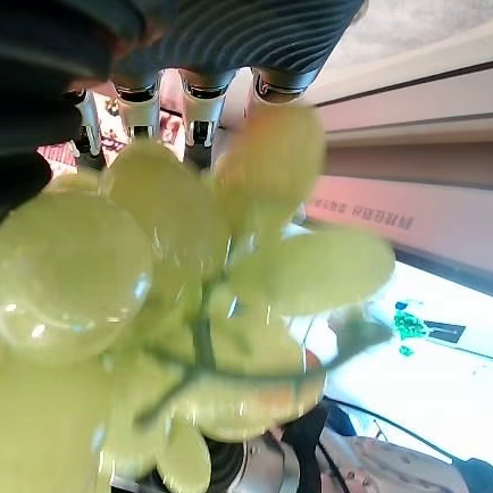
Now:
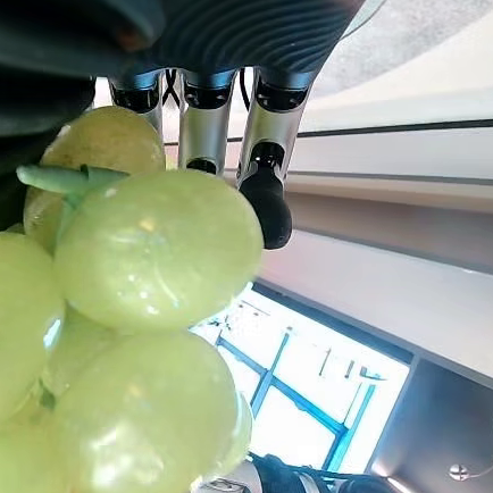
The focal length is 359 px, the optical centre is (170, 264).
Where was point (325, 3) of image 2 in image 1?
on the gripper
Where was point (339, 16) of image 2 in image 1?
on the gripper
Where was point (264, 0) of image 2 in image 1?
on the gripper
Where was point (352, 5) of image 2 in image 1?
on the gripper
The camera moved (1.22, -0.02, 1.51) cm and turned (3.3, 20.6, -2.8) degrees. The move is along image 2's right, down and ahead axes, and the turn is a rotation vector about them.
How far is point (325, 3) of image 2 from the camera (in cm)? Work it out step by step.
In image 1: it moves with the camera, so can't triangulate
Depth by eye: about 6.7 cm
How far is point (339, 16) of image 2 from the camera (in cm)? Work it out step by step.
In image 1: it moves with the camera, so can't triangulate
Depth by eye: about 7.3 cm
